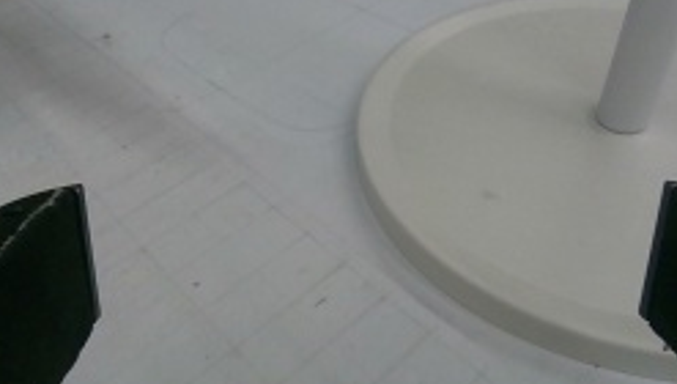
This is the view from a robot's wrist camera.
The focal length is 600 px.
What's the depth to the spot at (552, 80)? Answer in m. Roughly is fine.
0.26 meters
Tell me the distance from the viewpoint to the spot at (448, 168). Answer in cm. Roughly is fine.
22 centimeters
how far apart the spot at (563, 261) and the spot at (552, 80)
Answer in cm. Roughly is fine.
10 centimeters
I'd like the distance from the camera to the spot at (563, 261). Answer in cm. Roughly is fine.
19 centimeters
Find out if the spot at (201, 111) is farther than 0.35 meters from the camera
no
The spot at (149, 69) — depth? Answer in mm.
306 millimeters
